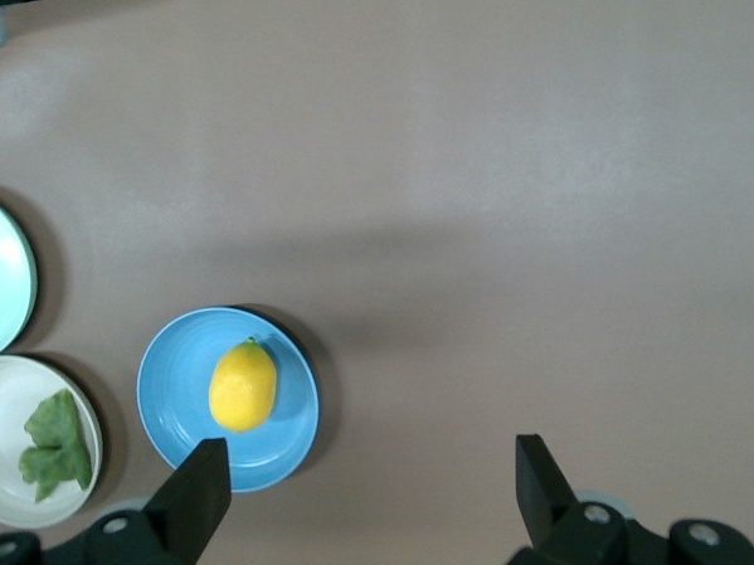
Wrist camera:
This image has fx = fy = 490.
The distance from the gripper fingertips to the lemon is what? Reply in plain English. The lemon is 32.6 cm away.
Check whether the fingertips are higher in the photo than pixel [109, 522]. Yes.
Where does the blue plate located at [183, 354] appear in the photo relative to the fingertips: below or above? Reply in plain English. In the photo, the blue plate located at [183, 354] is above the fingertips.
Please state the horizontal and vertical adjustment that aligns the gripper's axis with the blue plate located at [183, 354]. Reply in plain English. It's 22.3 cm left and 7.6 cm down in the gripper's frame.
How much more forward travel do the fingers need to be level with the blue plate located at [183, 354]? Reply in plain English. 34.8 cm more.
